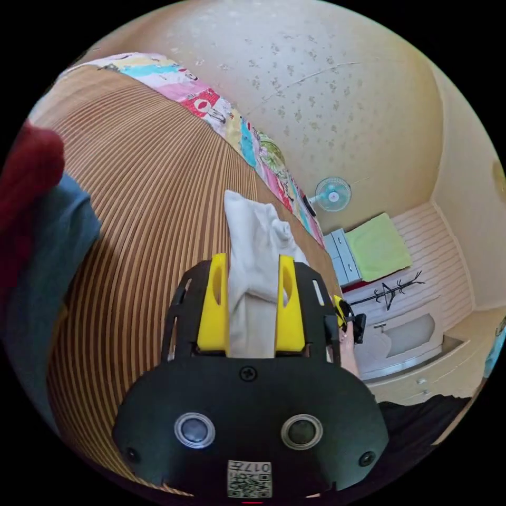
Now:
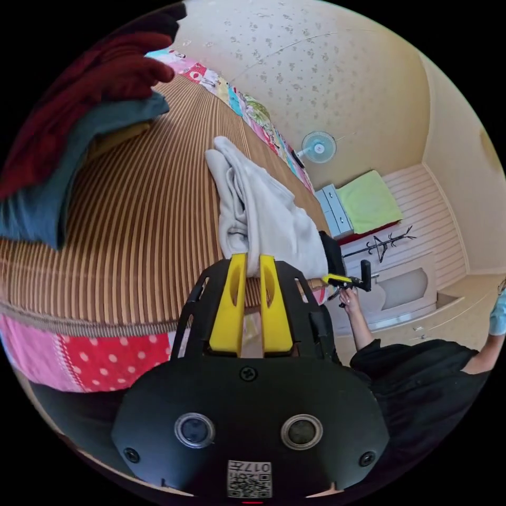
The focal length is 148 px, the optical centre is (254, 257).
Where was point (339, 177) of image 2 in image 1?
[349, 222]
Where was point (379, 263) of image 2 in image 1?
[386, 311]
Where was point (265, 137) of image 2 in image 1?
[279, 189]
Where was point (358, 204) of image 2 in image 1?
[367, 250]
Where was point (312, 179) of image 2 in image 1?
[322, 225]
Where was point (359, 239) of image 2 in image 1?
[366, 286]
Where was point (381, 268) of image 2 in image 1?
[388, 316]
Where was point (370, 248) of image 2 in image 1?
[378, 296]
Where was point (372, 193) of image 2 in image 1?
[382, 238]
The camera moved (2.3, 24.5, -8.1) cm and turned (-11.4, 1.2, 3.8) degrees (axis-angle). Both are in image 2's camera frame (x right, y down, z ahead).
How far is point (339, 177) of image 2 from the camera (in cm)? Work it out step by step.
In image 1: (349, 222)
Lens distortion: too large to triangulate
Depth ≈ 202.4 cm
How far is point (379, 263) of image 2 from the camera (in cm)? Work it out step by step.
In image 1: (386, 311)
Lens distortion: too large to triangulate
Depth ≈ 188.4 cm
